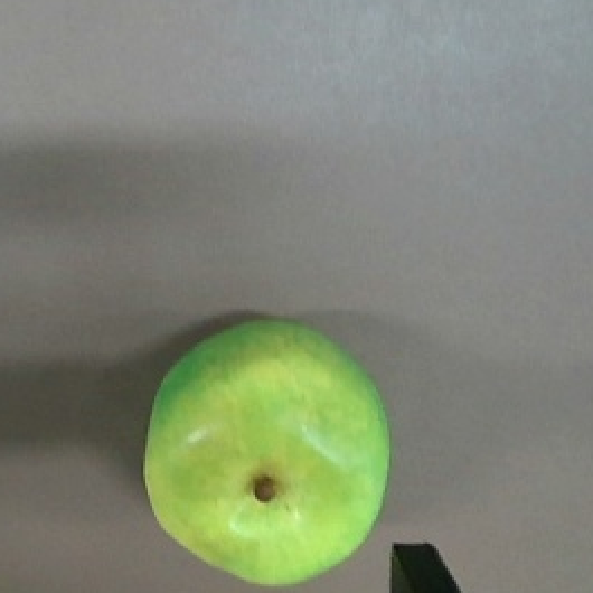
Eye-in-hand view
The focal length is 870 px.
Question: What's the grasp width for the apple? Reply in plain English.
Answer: Roughly 7.4cm.

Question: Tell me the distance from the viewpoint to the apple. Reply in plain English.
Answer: Depth: 25.1cm.

